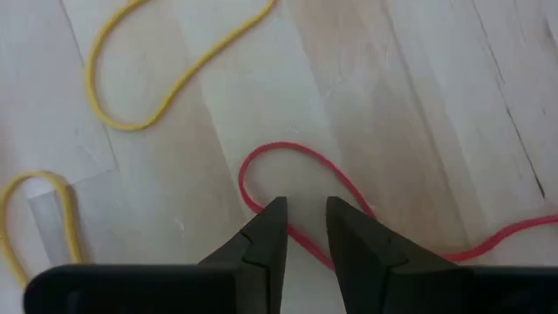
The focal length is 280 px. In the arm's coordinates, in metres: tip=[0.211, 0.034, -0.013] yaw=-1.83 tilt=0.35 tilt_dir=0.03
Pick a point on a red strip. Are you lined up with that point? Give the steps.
Red strip: pixel (527, 223)
Spot straight below the gripper: (307, 202)
Error right in the picture ≈ 0.086 m
Error up in the picture ≈ -0.007 m
Picture right, in the arm's axes = (cos(yaw), sin(yaw)) = (cos(-1.83), sin(-1.83)) = (-0.256, -0.967)
Picture up, in the arm's axes = (-sin(yaw), cos(yaw)) = (0.967, -0.256)
Move = error right × picture right + error up × picture up = 0.086 × (-0.256, -0.967) + (-0.007) × (0.967, -0.256) = (-0.029, -0.081) m
Target = tip + move = (0.211, 0.034) + (-0.029, -0.081) = (0.182, -0.047) m
Length of the move = √((-0.029)² + (-0.081)²) = 0.086 m
Lined up (within 0.02 m)? 0.086 ≥ 0.02, so no
